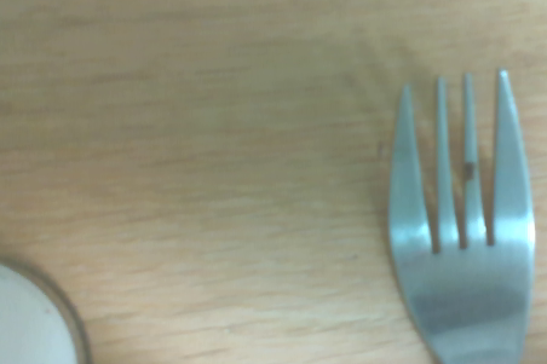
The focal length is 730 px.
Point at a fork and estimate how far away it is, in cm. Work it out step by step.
Position in the image: (466, 290)
Edge pixels: (399, 283), (533, 268)
Span in pixels = √((533 - 399)² + (283 - 268)²) = 135 px
Actual span ≈ 2.9 cm
Depth = focal length · actual span / span in pixels = 730 · 2.9 / 135 = 15.7 cm
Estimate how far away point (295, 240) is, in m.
0.16
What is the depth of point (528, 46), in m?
0.16
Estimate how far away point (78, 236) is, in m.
0.16
